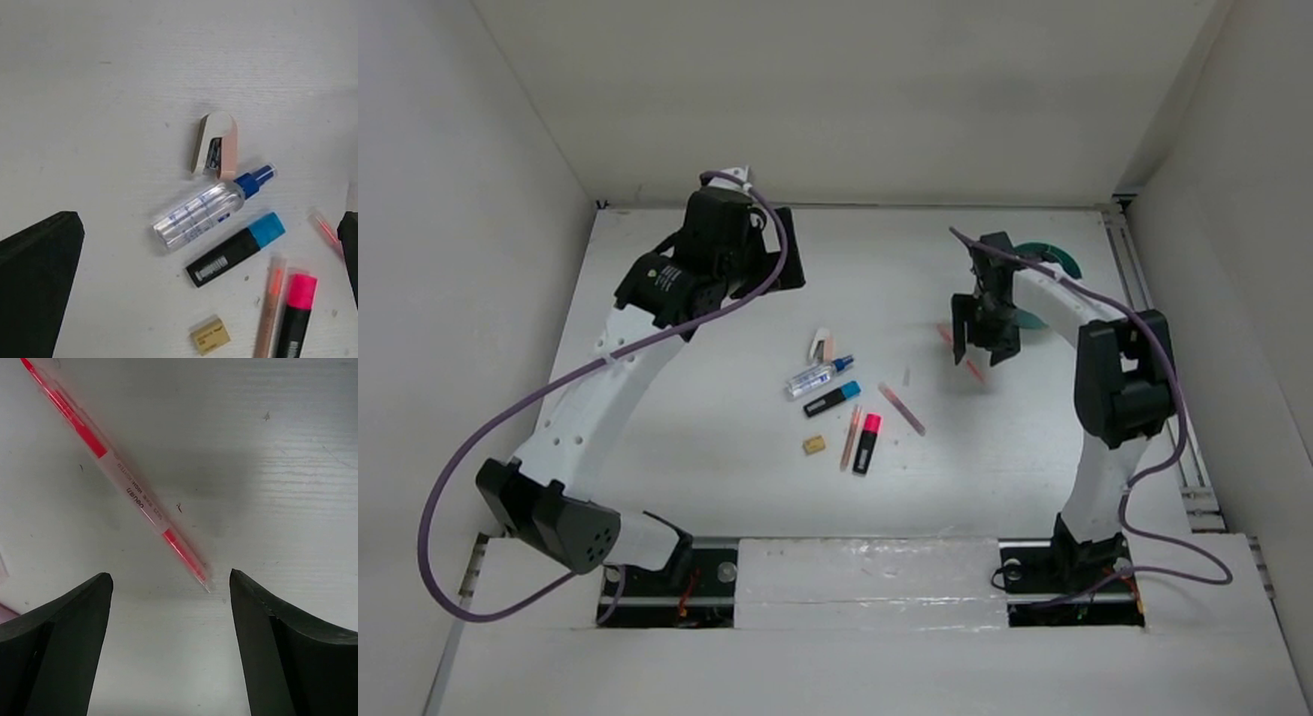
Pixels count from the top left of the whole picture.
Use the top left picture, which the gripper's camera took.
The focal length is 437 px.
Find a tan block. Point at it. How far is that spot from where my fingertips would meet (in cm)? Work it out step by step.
Where the fingertips would meet: pixel (210, 220), depth ≈ 14.9 cm
Tan block: pixel (210, 336), depth ≈ 42.3 cm
Forward = object depth - fingertip depth = 42.3 - 14.9 = 27.4 cm
Right of the fingertips ≈ -1.1 cm
Down from the fingertips ≈ 14.3 cm
Straight-line distance = sqrt(forward^2 + right^2 + down^2) = sqrt(27.4^2 + (-1.1)^2 + 14.3^2) = 30.9 cm
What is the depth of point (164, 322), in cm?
42.3
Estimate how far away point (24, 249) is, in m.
0.109
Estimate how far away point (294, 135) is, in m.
0.461
